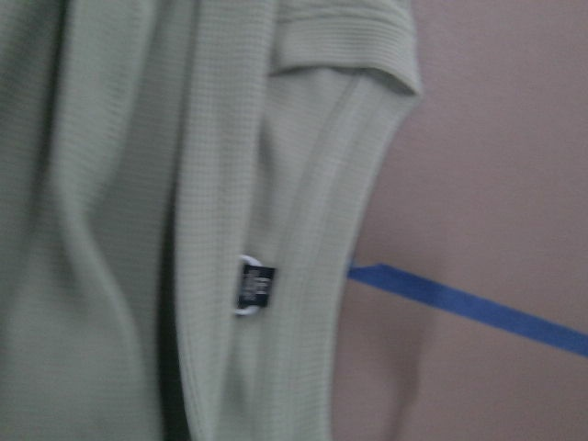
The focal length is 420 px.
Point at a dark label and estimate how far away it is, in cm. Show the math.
Pixel: (255, 285)
Opposite edges: (253, 305), (259, 266)
Size in the image = √((259 - 253)² + (305 - 266)²) = 39 px
True size ≈ 1.4 cm
Depth = focal length · true size / size in the image = 420 · 1.4 / 39 = 15.1 cm
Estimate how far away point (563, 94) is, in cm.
18.7
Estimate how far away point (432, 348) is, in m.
0.17
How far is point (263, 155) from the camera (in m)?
0.15
